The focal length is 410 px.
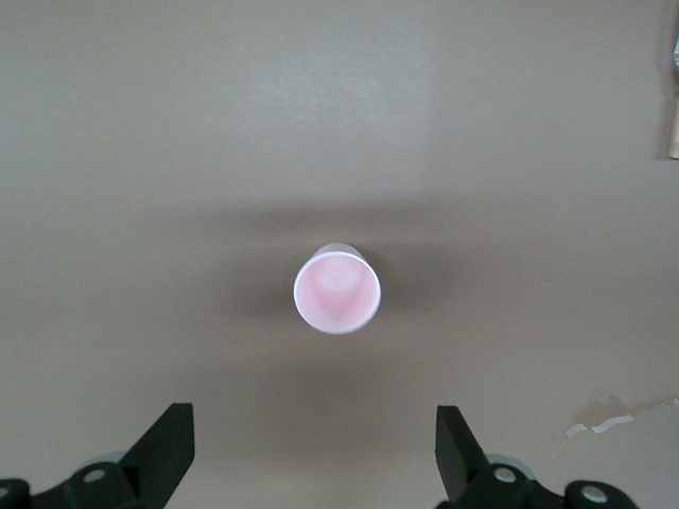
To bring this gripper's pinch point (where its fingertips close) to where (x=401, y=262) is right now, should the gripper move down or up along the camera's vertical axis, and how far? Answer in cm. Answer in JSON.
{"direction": "up", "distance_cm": 5.9}

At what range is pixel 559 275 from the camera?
45.2cm

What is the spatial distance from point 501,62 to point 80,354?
548mm

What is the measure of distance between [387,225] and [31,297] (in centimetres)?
39.6

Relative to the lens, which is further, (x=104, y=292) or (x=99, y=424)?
(x=99, y=424)

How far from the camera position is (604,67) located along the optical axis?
0.396 meters

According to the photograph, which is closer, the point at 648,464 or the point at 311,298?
the point at 311,298

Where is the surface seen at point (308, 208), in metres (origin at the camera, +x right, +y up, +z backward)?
(-0.036, 0.053, -0.427)

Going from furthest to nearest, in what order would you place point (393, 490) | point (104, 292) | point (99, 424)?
1. point (393, 490)
2. point (99, 424)
3. point (104, 292)

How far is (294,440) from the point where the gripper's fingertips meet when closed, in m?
0.376

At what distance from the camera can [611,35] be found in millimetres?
389

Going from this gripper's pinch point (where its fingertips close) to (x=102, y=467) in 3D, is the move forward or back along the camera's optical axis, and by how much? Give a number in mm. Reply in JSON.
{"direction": "back", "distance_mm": 59}

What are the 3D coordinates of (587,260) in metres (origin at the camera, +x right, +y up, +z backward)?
(0.268, -0.001, -0.447)

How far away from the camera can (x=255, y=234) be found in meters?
0.433

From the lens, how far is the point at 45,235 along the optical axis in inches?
16.88

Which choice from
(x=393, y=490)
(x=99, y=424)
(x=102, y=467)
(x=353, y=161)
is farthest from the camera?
(x=393, y=490)

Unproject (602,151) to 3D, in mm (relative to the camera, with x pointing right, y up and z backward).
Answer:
(265, 111, -417)

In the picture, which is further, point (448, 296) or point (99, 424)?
point (99, 424)

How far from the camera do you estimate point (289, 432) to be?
0.497m

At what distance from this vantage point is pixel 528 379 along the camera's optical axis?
19.09 inches

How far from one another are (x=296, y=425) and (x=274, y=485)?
93 mm

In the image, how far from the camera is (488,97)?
15.80 inches

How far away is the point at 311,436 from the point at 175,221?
29.9 centimetres

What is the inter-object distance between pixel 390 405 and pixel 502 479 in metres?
0.408

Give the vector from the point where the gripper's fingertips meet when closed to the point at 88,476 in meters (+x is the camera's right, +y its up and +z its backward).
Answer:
(-0.053, 0.008, 0.062)

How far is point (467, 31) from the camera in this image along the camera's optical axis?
15.18 inches

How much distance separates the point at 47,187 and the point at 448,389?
0.490 meters
